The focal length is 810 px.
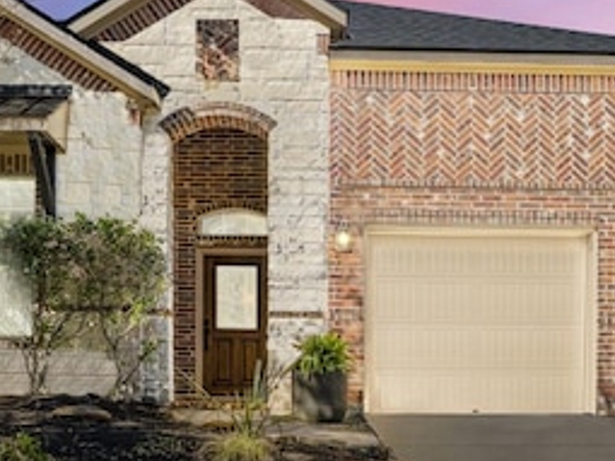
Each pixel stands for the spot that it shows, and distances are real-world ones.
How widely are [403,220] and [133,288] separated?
3.94 m

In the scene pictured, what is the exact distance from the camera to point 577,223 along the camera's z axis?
11776 millimetres

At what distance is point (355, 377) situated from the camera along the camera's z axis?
38.6 ft

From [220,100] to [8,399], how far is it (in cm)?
498

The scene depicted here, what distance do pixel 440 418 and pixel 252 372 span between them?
111 inches

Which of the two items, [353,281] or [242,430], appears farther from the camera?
[353,281]

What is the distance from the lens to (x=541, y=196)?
11773mm

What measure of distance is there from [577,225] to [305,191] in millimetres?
4009

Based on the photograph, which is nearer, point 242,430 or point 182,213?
point 242,430

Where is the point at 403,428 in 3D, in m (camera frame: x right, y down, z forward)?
(1.25, 2.53, 10.50)

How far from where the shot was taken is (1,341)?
1117cm

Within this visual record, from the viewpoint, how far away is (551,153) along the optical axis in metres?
11.8

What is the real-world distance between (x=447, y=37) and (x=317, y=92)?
2448mm

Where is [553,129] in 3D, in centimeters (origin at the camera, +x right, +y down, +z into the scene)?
(362, -150, 1183)

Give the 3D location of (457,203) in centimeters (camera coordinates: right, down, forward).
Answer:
(218, -40, 1175)

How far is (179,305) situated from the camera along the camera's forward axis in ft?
38.7

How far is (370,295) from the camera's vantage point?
11.9 metres

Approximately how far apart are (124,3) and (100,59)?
112 centimetres

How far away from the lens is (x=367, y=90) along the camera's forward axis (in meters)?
11.8

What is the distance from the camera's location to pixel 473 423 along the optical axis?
10992mm
